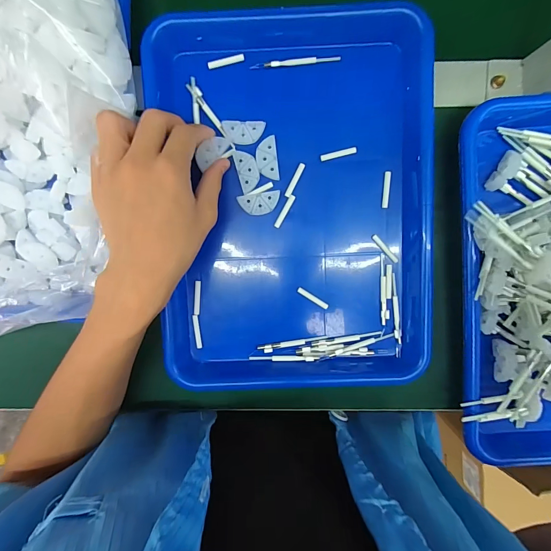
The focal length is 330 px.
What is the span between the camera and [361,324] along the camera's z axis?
0.33m

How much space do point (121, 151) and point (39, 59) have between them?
73mm

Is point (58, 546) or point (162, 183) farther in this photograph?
point (162, 183)

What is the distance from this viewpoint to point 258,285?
326 mm

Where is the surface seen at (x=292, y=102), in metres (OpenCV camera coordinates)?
(0.016, -0.159, 0.301)

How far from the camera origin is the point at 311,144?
308 mm

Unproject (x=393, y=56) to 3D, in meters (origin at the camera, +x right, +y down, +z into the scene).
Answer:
(0.107, -0.198, 0.294)

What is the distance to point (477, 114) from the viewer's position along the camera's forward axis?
27.3cm

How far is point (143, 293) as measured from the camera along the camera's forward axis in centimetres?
24.6

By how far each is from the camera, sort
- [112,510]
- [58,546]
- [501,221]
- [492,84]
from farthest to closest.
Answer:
[492,84], [501,221], [112,510], [58,546]

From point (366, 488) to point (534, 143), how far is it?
326 millimetres

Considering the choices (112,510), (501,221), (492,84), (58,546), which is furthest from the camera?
(492,84)

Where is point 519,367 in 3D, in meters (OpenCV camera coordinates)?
(0.221, 0.083, 0.297)

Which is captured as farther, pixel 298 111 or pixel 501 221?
pixel 298 111

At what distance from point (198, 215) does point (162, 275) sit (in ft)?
0.18

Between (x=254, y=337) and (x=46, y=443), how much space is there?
0.19m

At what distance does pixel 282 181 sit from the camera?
0.31 m

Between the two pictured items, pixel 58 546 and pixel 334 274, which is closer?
pixel 58 546

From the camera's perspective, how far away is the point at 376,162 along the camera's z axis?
0.31 m

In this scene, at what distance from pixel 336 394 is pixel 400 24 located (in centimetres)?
35.8

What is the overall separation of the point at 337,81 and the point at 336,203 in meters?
0.11

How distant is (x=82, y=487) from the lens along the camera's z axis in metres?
0.22

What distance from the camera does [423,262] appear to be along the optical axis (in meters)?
0.30
